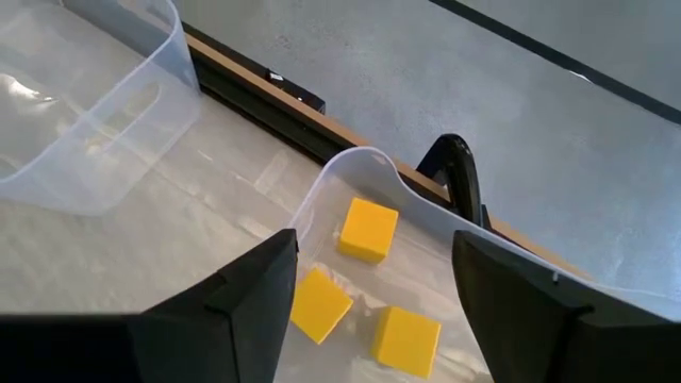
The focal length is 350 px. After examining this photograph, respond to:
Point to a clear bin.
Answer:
(362, 169)

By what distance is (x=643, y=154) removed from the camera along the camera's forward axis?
1263 mm

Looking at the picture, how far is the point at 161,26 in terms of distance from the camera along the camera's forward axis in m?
0.253

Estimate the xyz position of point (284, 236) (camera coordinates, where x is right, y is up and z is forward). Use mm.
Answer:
(-16, -13, 100)

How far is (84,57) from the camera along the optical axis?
0.898 feet

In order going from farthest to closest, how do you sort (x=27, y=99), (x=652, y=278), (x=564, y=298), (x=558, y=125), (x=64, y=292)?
(x=558, y=125) → (x=652, y=278) → (x=27, y=99) → (x=64, y=292) → (x=564, y=298)

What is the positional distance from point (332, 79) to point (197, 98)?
42.92 inches

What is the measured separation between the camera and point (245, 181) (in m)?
0.248

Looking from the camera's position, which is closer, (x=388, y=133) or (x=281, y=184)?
(x=281, y=184)

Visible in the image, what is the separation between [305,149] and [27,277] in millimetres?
196

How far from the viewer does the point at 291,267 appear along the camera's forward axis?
0.310 feet

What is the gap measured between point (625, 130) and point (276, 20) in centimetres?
140.8

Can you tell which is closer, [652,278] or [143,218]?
[143,218]

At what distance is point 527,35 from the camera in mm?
1426

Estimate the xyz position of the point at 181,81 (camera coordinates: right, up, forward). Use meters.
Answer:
(-0.104, 0.071, 0.224)

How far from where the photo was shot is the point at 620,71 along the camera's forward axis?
4.568ft

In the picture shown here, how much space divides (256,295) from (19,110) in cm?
30.0

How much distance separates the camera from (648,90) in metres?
1.367
